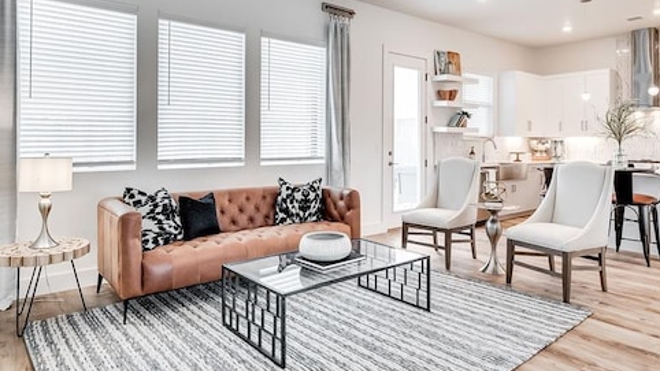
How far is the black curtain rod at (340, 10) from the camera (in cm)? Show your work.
Opposite edges: (321, 7), (355, 16)
Actual span: about 42.0 cm
Span in the image = sqrt((355 - 321)^2 + (16 - 7)^2) = 35 px
Focal length: about 460 px
Depth = focal length * actual span / span in the image = 460 * 42.0 / 35 = 552.0 cm
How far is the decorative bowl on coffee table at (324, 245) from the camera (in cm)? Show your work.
Opposite edges: (298, 247), (352, 247)
Actual span: about 36.2 cm
Span in the image = 352 - 298 = 54 px
Depth = focal length * actual span / span in the image = 460 * 36.2 / 54 = 308.4 cm
